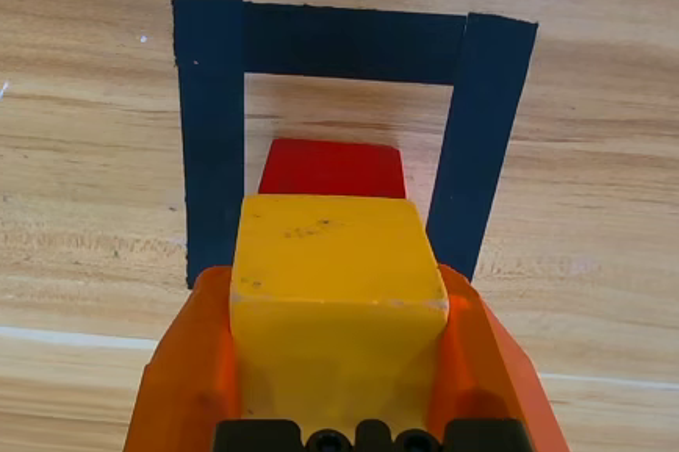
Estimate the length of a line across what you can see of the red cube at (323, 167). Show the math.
Actual size ~ 4.1 cm
Endpoints: (264, 165), (402, 170)
Size in the image = sqrt((402 - 264)**2 + (170 - 165)**2) = 138 px
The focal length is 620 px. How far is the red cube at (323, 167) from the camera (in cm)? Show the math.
Distance = focal length * actual size / size in the image = 620 * 4.1 / 138 = 18.4 cm
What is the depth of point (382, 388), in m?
0.122
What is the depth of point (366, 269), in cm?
12.0
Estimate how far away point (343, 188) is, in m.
0.175
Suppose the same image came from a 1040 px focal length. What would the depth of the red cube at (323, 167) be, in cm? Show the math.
Distance = focal length * actual size / size in the image = 1040 * 4.1 / 138 = 30.9 cm
